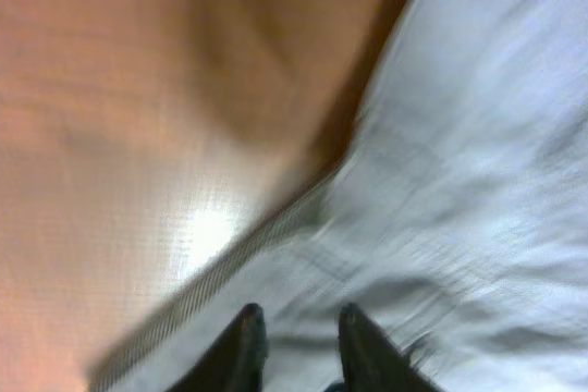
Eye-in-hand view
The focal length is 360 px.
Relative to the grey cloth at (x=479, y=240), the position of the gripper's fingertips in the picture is lower.
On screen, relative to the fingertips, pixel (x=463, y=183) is higher.
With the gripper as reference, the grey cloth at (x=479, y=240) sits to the right.
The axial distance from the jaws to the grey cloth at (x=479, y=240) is 0.096m.
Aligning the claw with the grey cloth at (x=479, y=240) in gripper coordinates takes 0.101m right and 0.037m down.
